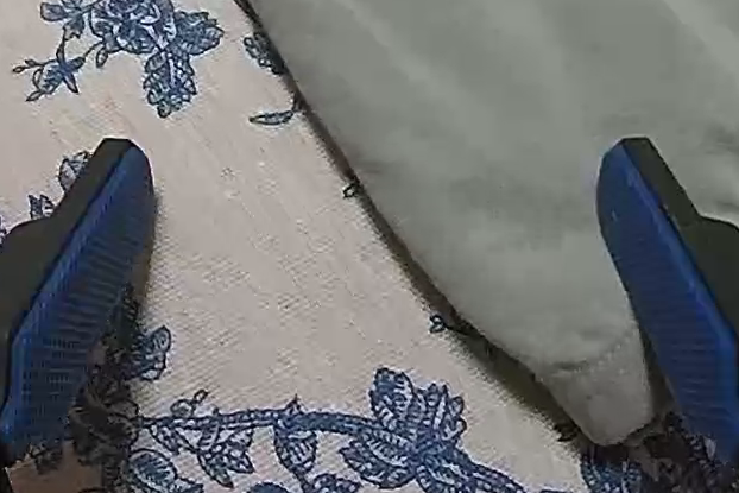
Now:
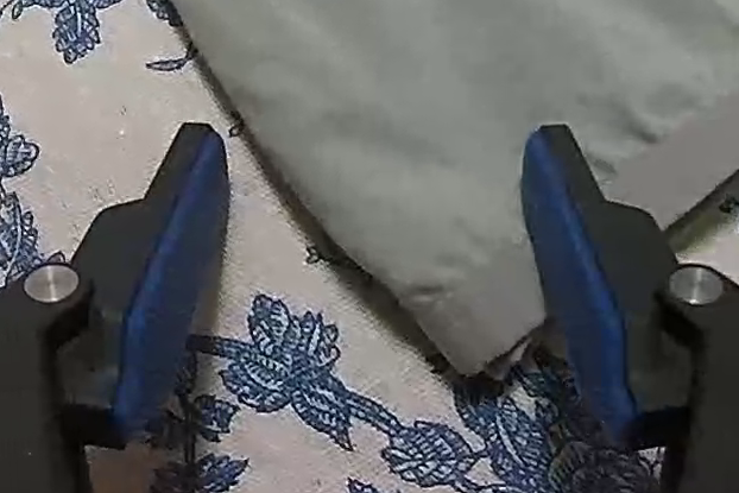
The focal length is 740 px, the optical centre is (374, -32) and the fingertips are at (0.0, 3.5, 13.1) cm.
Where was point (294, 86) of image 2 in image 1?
[412, 142]
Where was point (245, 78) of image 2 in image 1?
[361, 135]
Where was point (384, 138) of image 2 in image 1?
[510, 196]
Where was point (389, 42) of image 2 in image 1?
[510, 91]
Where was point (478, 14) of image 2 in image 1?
[602, 57]
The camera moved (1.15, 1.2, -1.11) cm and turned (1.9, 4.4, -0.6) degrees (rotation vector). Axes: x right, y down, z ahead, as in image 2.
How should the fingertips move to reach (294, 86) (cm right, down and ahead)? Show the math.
Match in image 1: (412, 142)
Lens distortion: small
Corrected for the turn = (412, 142) rotated by (-1.9, -4.4, 0.6) degrees = (353, 168)
Shift in y = 168 - 86 = 82 px
Pixels from centre = 168 - (-32) = 200 px
Depth = (focal length × move down - pixels from centre × move ahead) / shift = (740 × 1.2 - 200 × (-1.11)) / 82 = (888 - (-222)) / 82 = 1110 / 82 = 13.5 cm
Right of the camera = (x - centre x) × depth / focal length = (294 - 374) × 13.5 / 740 = -1.5 cm
Down from the camera = (y - centre y) × depth / focal length = (86 - (-32)) × 13.5 / 740 = 2.2 cm
Offset = (right, down, depth) - fingertips = (-1.5, 2.2, 13.5) - (0.0, 3.5, 13.1) = (-1.5, -1.3, 0.4) cm
Between the fingers? maybe
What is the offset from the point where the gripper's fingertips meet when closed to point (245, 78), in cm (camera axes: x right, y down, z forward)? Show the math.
Match in image 1: (361, 135)
Lens distortion: small
Corrected for the turn = (361, 135) rotated by (-1.9, -4.4, 0.6) degrees = (302, 161)
Shift in y = 161 - 78 = 83 px
Pixels from centre = 161 - (-32) = 193 px
Depth = (focal length × move down - pixels from centre × move ahead) / shift = (740 × 1.2 - 193 × (-1.11)) / 83 = (888 - (-214.23)) / 83 = 1102.23 / 83 = 13.3 cm
Right of the camera = (x - centre x) × depth / focal length = (245 - 374) × 13.3 / 740 = -2.3 cm
Down from the camera = (y - centre y) × depth / focal length = (78 - (-32)) × 13.3 / 740 = 2.0 cm
Offset = (right, down, depth) - fingertips = (-2.3, 2.0, 13.3) - (0.0, 3.5, 13.1) = (-2.3, -1.5, 0.2) cm
Between the fingers? maybe
